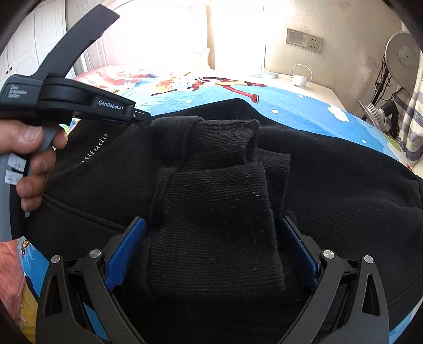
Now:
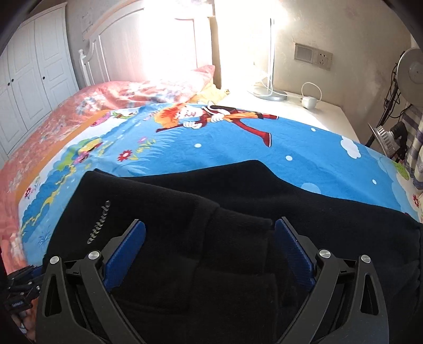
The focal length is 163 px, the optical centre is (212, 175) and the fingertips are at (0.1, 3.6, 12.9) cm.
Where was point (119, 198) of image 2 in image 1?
[114, 132]
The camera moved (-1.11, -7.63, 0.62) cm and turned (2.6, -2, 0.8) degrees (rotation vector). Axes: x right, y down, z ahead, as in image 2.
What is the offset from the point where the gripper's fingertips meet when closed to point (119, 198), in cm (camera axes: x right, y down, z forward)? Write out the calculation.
In image 1: (114, 132)
Lens distortion: too large to triangulate
Estimated depth ≈ 17.3 cm
Right of the camera ≈ -11.3 cm
Down from the camera ≈ 2.8 cm
Offset = (right, down, depth) - fingertips = (-11.3, 2.8, 17.3) - (0.1, 3.6, 12.9) = (-11.4, -0.8, 4.4) cm
Between the fingers? no
